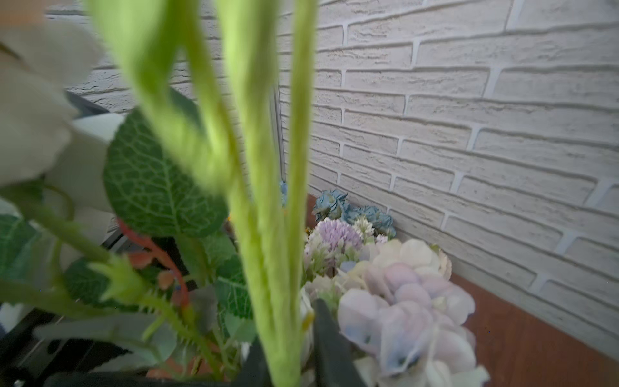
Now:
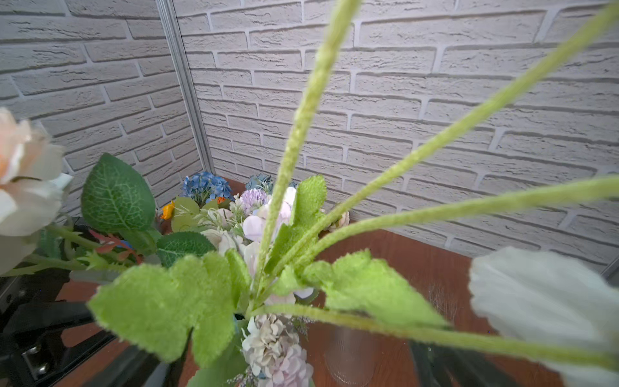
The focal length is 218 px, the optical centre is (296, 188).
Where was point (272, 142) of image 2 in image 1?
[354, 154]
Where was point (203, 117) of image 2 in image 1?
[283, 121]
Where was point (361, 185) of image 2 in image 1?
[475, 229]
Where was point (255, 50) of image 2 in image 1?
[351, 46]
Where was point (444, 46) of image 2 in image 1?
out of view
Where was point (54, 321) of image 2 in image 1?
moved
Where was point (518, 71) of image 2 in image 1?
out of view
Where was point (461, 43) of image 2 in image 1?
out of view
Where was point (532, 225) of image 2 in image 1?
out of view
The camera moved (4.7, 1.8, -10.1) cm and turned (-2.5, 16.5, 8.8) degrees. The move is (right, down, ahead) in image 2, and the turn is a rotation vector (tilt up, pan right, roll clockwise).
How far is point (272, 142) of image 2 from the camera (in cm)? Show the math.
Match in image 1: (354, 154)
Lens distortion: small
Corrected for the turn = (354, 154) rotated by (2.5, -16.5, -8.8) degrees = (284, 142)
Shift in x = 284 − 272 = 12 px
Pixels from centre = 284 − 296 = -12 px
Depth = (focal length × move right − pixels from centre × move ahead) ÷ shift = (218 × 4.7 − (-12) × (-10.1)) ÷ 12 = (1024.6 − 121.2) ÷ 12 = 903.4 ÷ 12 = 75.3 cm
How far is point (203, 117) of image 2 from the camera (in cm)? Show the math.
Match in image 1: (283, 121)
Lens distortion: small
Corrected for the turn = (283, 121) rotated by (2.5, -16.5, -8.8) degrees = (204, 113)
Shift in y = 113 − 117 = -4 px, too small to triangulate
Estimated depth ≈ 87.1 cm
